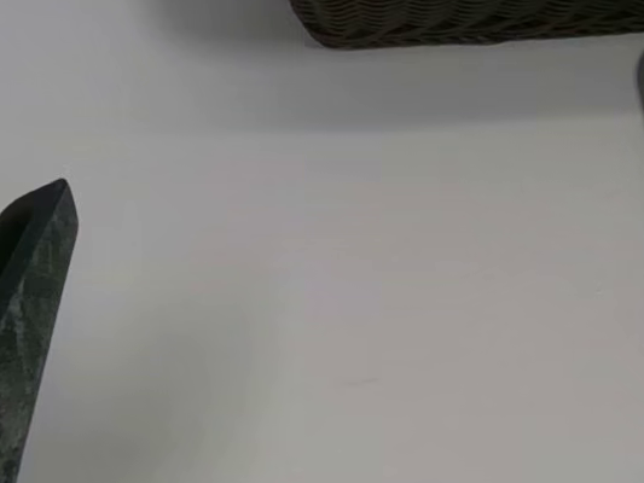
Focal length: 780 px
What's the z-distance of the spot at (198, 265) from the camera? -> ~35 cm
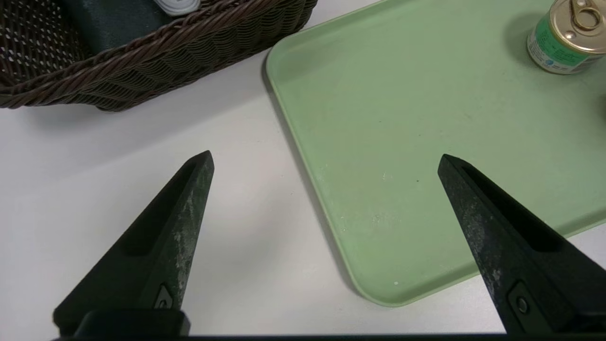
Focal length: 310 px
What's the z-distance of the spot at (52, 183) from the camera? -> ~30 cm
